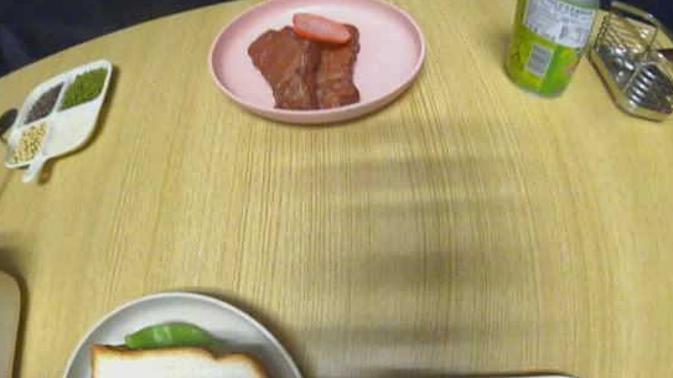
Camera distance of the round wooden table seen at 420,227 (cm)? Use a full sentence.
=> The camera sees the round wooden table seen at 420,227 at a depth of 29.1 cm.
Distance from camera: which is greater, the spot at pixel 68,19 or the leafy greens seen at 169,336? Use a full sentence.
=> Comparing how far the spot at pixel 68,19 and the leafy greens seen at 169,336 are from the camera, the farther is the spot at pixel 68,19.
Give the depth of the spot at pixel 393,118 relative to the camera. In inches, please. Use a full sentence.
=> The spot at pixel 393,118 has a depth from the camera of 13.6 in.
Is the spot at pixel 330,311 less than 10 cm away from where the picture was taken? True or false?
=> false
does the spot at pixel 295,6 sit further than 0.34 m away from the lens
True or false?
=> true
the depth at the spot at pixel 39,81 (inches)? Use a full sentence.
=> The camera sees the spot at pixel 39,81 at a depth of 19.9 in.
